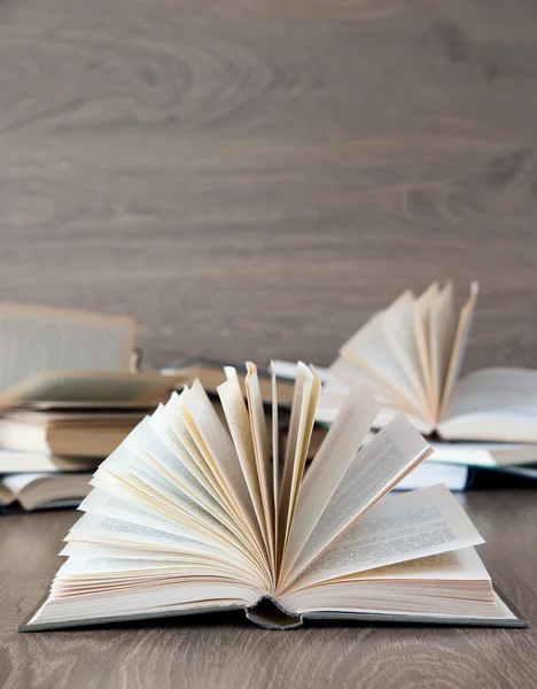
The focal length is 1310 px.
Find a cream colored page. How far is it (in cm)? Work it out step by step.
Pixel: (261, 451)
Endpoints: (249, 362), (274, 566)
Size in the image = √((274 − 249)² + (566 − 362)²) = 206 px
Actual size ≈ 10.9 cm
Distance = focal length × actual size ÷ size in the image = 1310 × 10.9 ÷ 206 = 69.3 cm
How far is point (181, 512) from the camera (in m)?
0.69
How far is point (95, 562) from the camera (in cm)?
70.0
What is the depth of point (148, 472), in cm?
70.9
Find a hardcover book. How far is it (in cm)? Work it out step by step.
Pixel: (269, 523)
Endpoints: (83, 516), (475, 529)
Size in the image = √((475 − 83)² + (529 − 516)²) = 392 px
Actual size ≈ 20.7 cm
Distance = focal length × actual size ÷ size in the image = 1310 × 20.7 ÷ 392 = 69.2 cm
